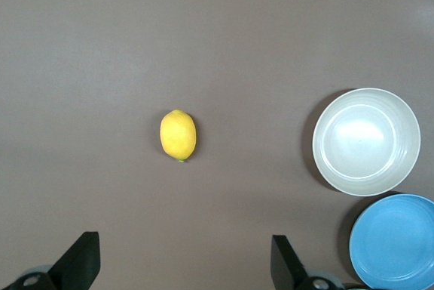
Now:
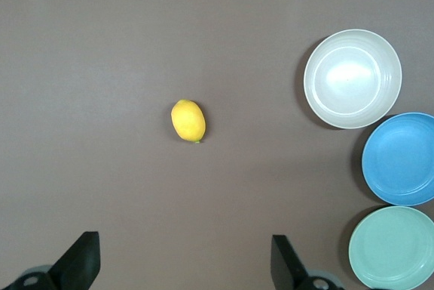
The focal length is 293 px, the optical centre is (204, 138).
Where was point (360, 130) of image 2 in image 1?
[358, 198]
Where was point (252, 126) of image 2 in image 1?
[245, 160]
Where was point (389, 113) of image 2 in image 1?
[394, 189]
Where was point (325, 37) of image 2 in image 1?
[350, 89]
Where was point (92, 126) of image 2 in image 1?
[70, 109]
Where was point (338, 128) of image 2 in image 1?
[336, 190]
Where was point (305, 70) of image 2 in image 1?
[320, 117]
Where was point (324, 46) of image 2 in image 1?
[346, 98]
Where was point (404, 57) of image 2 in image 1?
[425, 134]
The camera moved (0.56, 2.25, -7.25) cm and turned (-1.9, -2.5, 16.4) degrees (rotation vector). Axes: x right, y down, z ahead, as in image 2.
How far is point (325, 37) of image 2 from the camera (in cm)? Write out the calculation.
In image 1: (350, 89)
Lens distortion: small
With the camera's turn undone = (350, 89) rotated by (1.9, 2.5, -16.4) degrees = (345, 35)
Shift in x = 345 - 325 = 20 px
Pixels from centre = 345 - 204 = 141 px
Depth = (focal length * move right - pixels from centre * move ahead) / shift = (293 * 0.56 - 141 * (-7.25)) / 20 = (164.08 - (-1022.25)) / 20 = 1186.33 / 20 = 59.3 cm
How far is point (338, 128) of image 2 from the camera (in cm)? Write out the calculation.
In image 1: (336, 190)
Lens distortion: small
With the camera's turn undone = (336, 190) rotated by (1.9, 2.5, -16.4) degrees = (359, 139)
Shift in x = 359 - 338 = 21 px
Pixels from centre = 359 - 204 = 155 px
Depth = (focal length * move right - pixels from centre * move ahead) / shift = (293 * 0.56 - 155 * (-7.25)) / 21 = (164.08 - (-1123.75)) / 21 = 1287.83 / 21 = 61.3 cm
